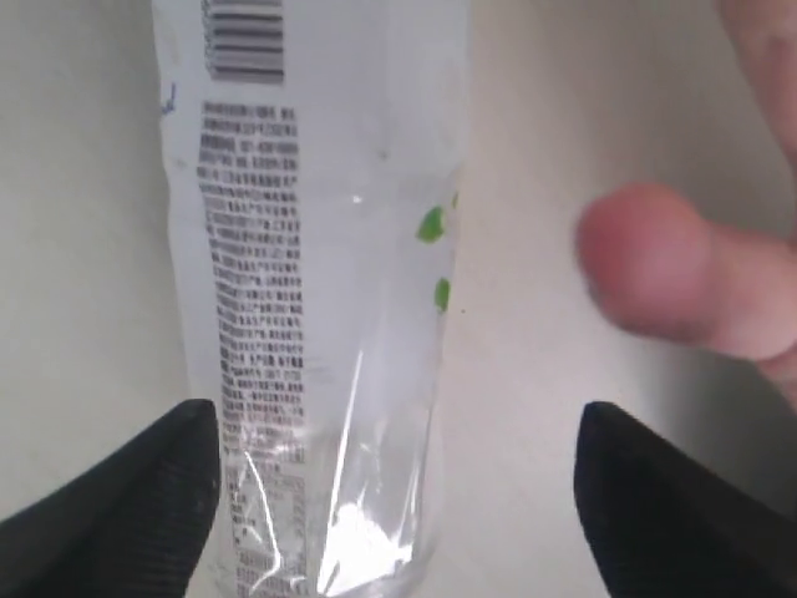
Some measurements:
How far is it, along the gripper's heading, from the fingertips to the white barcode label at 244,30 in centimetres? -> Around 0.6 cm
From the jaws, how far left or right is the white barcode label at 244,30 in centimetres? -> Left 2.4 cm
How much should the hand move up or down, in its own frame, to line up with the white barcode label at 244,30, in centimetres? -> Up 7.4 cm
